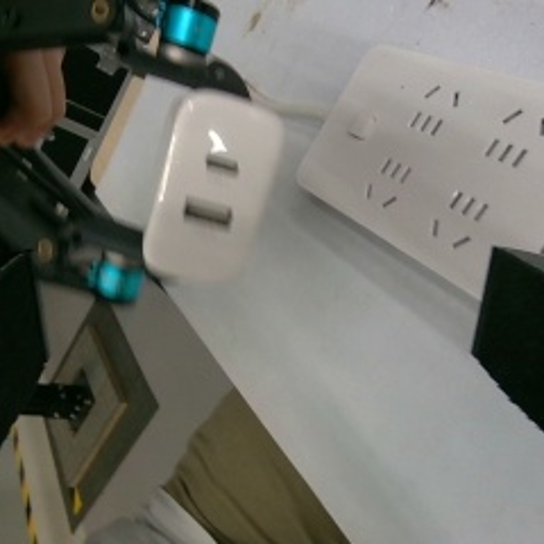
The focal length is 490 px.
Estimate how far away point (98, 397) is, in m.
2.01
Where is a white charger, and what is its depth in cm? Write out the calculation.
Location: (225, 139)
Edges: (191, 280), (236, 98)
Size in pixels = sqrt((236 - 191)**2 + (280 - 98)**2) = 187 px
Actual size ~ 5.3 cm
Distance = focal length * actual size / size in pixels = 490 * 5.3 / 187 = 13.9 cm
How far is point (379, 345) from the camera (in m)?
0.25
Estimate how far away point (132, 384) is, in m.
1.85
